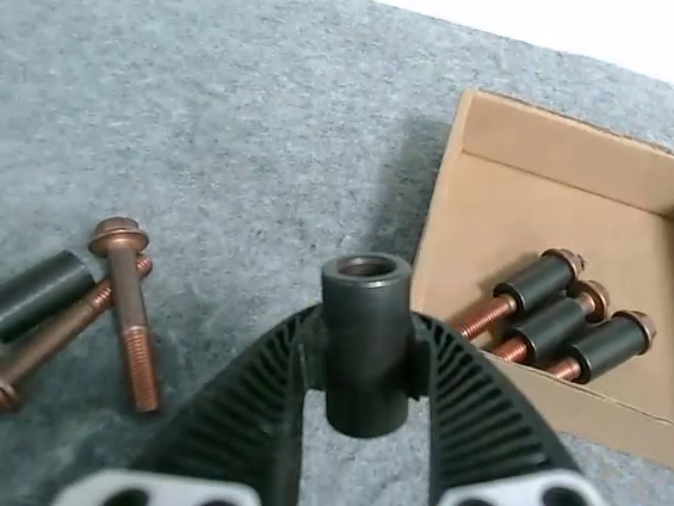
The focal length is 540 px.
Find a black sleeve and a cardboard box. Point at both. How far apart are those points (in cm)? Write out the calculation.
Black sleeve: pixel (44, 292), depth: about 18.8 cm
Cardboard box: pixel (501, 136), depth: about 29.9 cm
Gap in the image plane: about 19.5 cm
Depth gap = 29.9 - 18.8 = 11.1 cm
Total distance = sqrt(gap in the image plane^2 + depth gap^2) = sqrt(19.5^2 + 11.1^2) = 22.4 cm
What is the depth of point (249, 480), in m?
0.074
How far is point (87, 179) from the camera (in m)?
0.241
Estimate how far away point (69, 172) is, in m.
0.241
